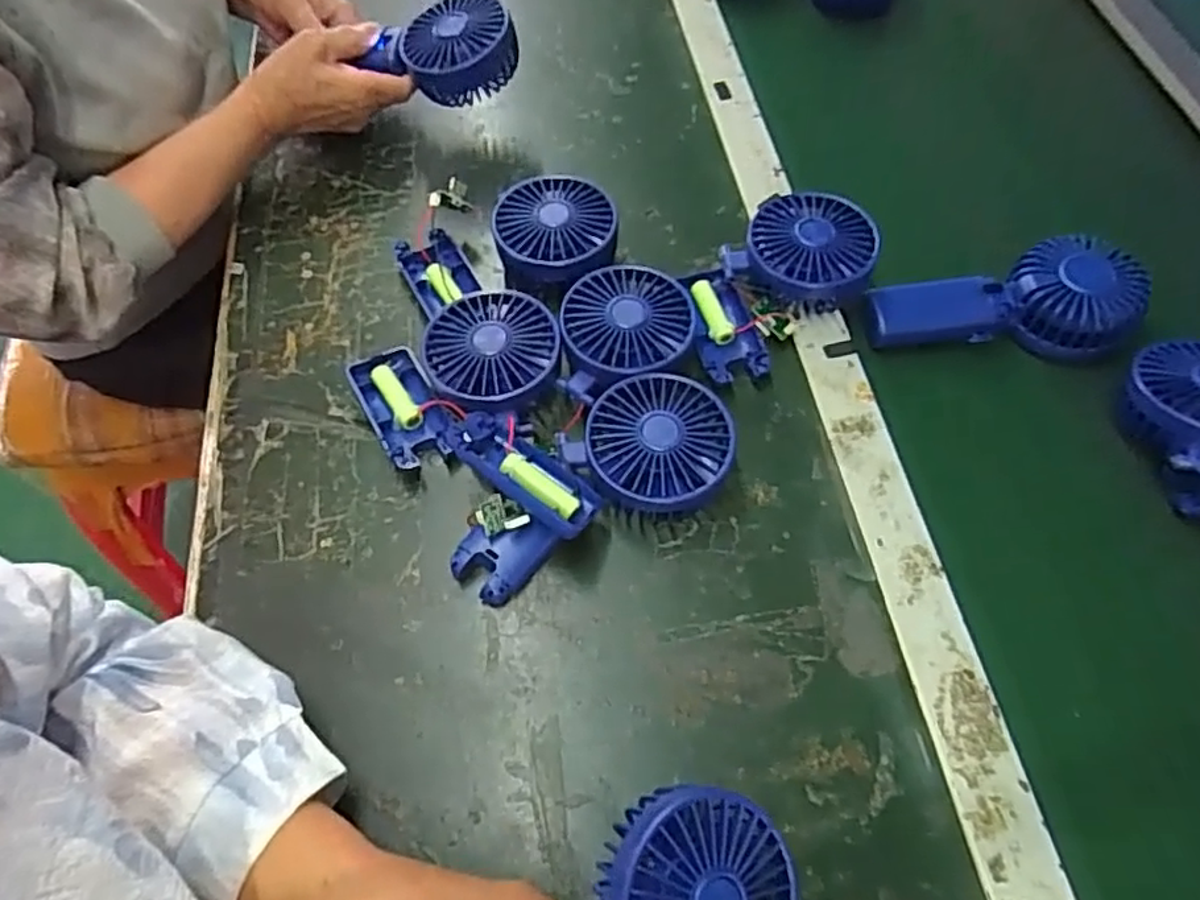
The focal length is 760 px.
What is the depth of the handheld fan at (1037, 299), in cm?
53.5
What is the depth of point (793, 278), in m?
0.510
